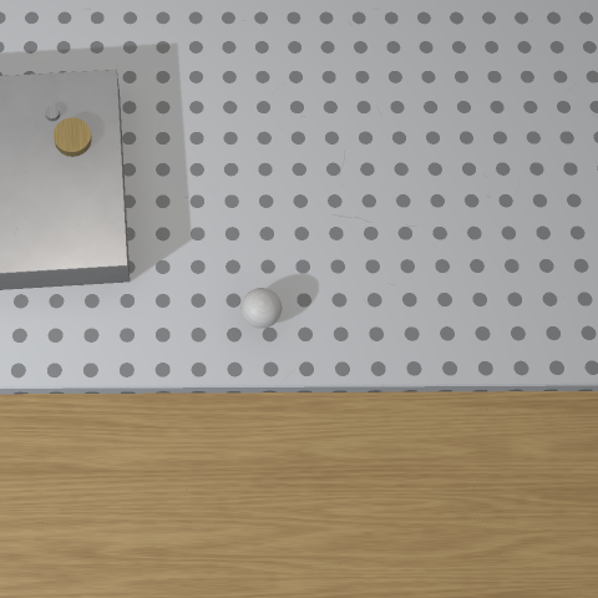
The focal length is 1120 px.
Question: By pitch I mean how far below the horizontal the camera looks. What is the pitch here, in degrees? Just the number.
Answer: 73

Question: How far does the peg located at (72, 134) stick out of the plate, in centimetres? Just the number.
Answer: 1.1

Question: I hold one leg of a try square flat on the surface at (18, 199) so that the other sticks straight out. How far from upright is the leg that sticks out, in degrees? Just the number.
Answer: 0

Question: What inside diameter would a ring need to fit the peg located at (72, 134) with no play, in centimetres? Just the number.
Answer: 3.7

